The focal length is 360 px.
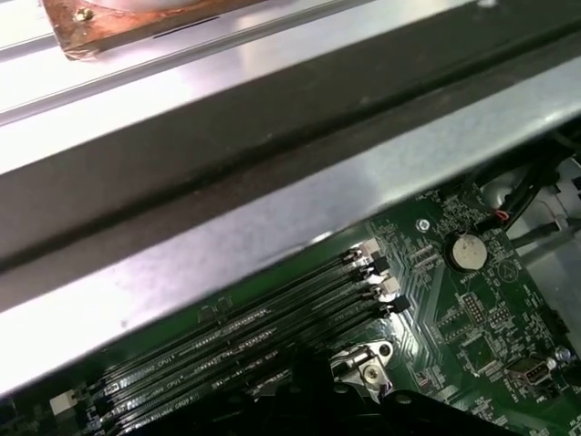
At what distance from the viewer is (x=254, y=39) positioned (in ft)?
0.774

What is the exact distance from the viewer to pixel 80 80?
0.703ft

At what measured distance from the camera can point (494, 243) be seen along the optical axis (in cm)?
20.5

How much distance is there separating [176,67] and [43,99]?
7.9 centimetres

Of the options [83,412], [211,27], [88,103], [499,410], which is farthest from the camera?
[211,27]

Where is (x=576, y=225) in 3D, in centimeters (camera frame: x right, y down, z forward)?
(18.0, 0.5, 22.6)

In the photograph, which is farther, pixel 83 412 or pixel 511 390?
pixel 511 390

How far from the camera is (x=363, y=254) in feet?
0.592

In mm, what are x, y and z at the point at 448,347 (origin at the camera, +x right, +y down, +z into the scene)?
(83, 68, 188)

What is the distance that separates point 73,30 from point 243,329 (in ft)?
0.658

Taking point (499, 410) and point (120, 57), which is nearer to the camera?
point (499, 410)

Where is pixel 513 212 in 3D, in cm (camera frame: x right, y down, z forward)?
(13.7, -0.3, 22.0)

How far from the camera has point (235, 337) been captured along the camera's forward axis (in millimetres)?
174

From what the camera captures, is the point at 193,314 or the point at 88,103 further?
the point at 88,103

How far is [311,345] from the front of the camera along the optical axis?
0.581 feet

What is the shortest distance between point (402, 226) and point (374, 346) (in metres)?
0.066

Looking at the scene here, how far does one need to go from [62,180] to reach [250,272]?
2.0 centimetres

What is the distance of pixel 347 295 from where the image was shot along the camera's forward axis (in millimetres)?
185

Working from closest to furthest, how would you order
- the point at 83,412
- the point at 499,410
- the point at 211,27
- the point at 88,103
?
the point at 83,412
the point at 499,410
the point at 88,103
the point at 211,27

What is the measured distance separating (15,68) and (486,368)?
315 millimetres

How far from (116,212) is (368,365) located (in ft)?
0.550

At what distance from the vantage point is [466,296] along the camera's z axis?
0.195 metres

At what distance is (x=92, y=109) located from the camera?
21.0cm
